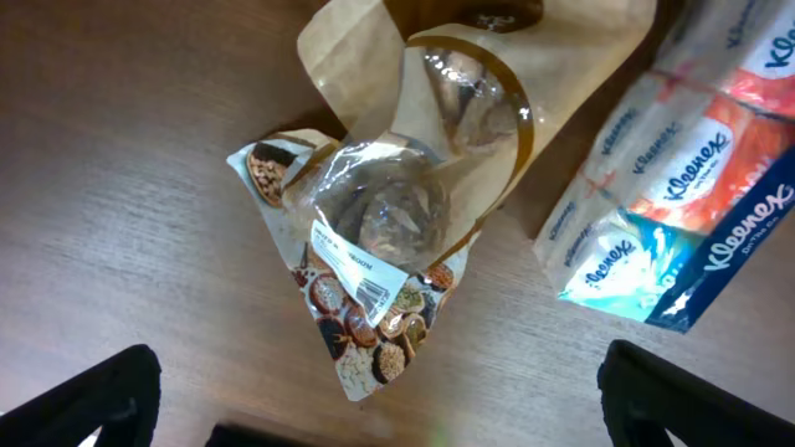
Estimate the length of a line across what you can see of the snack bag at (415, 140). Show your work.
Physical span ≈ 10.2 cm
Edge pixels: (302, 59), (500, 200)
Span in the image = √((500 − 302)² + (200 − 59)²) = 243 px
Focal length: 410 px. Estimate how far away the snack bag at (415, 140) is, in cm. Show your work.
Depth = focal length × physical span / span in the image = 410 × 10.2 / 243 = 17.2 cm
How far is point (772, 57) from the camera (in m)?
0.139
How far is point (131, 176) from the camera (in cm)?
23.8
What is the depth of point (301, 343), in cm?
28.7
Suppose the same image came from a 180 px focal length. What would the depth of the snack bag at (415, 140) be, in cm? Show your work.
Depth = focal length × physical span / span in the image = 180 × 10.2 / 243 = 7.6 cm
